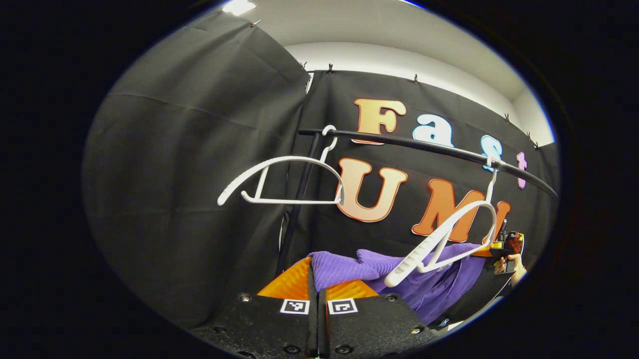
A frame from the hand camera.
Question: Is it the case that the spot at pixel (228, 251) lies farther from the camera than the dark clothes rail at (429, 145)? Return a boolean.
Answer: True

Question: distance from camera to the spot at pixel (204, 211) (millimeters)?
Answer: 463mm

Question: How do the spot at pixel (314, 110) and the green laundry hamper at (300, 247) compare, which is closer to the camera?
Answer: Not in view

